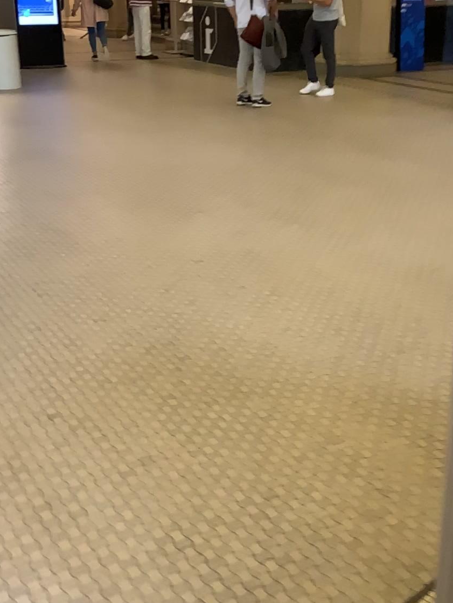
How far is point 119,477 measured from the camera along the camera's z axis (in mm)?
2647

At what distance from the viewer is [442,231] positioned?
4923 millimetres

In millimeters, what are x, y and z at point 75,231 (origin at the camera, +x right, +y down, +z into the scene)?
(-876, -405, 5011)

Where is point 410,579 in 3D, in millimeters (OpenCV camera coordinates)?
(470, 710, 2193)

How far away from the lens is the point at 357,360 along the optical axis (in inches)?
133

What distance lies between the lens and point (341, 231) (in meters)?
4.95

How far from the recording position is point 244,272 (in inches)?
172

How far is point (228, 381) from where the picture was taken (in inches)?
128

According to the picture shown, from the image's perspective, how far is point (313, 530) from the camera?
2.39 m

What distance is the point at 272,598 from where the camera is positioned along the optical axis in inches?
83.9

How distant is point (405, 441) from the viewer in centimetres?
281

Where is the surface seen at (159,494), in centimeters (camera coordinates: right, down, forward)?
(-20, 57, 257)
